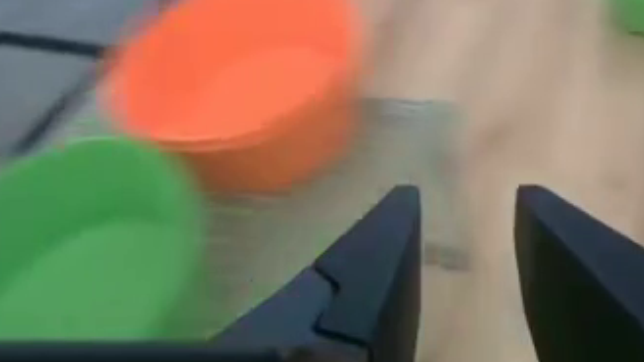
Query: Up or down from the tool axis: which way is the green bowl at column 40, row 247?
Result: The gripper should go down.
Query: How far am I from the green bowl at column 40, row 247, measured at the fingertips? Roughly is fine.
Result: Around 23 cm to the green bowl at column 40, row 247.
